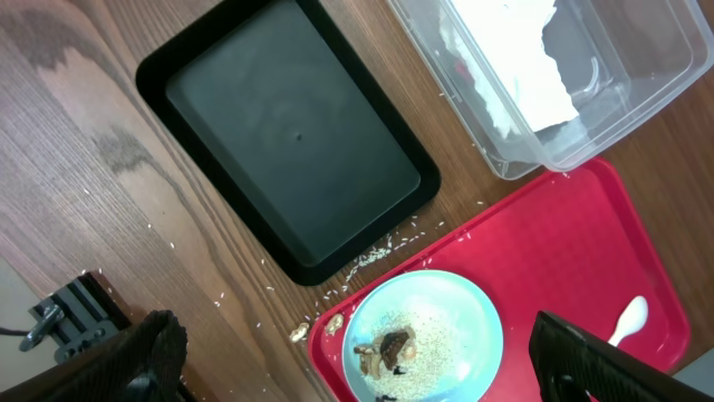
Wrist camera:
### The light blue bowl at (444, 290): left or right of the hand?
Right, as far as I can tell.

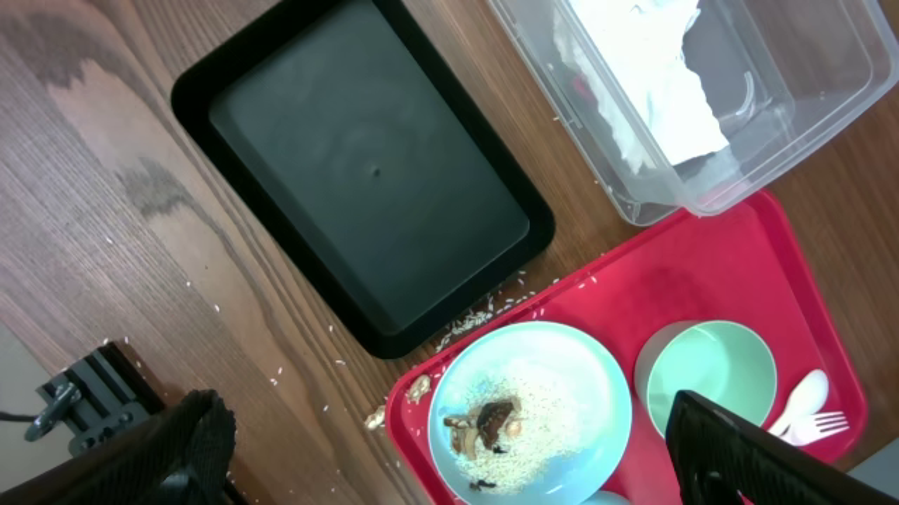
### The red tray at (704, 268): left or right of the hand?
Right, as far as I can tell.

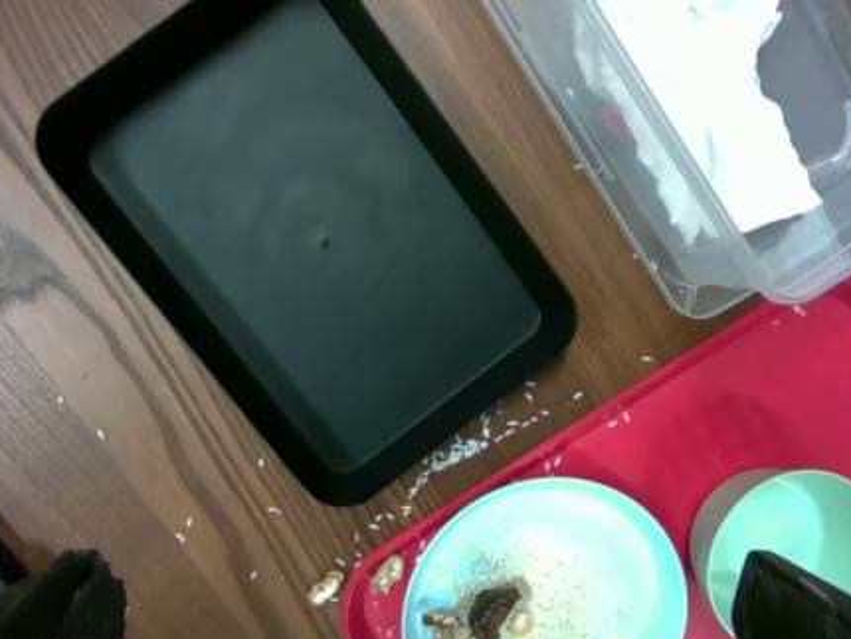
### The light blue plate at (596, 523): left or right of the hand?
Right, as far as I can tell.

